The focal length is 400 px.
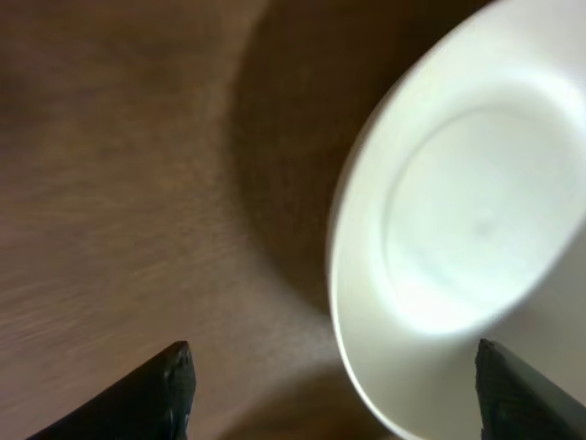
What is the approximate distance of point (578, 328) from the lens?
0.697 ft

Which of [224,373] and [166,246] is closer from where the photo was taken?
[166,246]

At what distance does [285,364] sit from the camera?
195 mm

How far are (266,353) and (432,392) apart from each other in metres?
0.088

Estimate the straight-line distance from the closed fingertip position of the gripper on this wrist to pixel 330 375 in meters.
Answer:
0.118

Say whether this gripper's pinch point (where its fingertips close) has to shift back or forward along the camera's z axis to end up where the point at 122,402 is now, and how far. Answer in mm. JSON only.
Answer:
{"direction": "back", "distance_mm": 25}

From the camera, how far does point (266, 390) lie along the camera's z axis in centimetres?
19.6

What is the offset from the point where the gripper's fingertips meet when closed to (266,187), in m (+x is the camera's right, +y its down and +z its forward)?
(-0.019, -0.048, 0.076)

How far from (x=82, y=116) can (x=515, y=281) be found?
225 millimetres

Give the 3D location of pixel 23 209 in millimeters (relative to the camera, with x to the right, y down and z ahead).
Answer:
(-97, -4, 150)

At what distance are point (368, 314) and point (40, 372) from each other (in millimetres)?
138

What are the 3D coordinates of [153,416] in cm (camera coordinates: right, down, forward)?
(-2.7, 3.8, 7.9)

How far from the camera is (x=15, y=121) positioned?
0.143 metres

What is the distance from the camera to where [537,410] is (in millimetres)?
62

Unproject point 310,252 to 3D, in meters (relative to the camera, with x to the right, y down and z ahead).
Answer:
(0.009, 0.015, 0.183)

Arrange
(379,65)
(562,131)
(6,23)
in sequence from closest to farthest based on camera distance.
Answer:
(6,23)
(379,65)
(562,131)

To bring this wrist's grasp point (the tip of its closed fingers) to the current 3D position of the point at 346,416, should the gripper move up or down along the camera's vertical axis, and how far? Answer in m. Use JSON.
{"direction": "down", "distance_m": 0.071}

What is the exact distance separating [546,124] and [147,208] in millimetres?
198

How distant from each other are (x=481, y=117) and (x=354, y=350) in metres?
0.126

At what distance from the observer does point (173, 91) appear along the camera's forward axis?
152 millimetres

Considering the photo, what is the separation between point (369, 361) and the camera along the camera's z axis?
0.180 metres

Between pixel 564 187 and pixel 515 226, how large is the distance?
0.119 feet

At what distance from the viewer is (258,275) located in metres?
0.179

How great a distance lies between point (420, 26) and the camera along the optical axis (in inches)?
6.65

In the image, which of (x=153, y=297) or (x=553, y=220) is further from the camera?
(x=553, y=220)

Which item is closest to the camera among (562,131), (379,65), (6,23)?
(6,23)

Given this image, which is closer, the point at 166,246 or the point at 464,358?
the point at 166,246
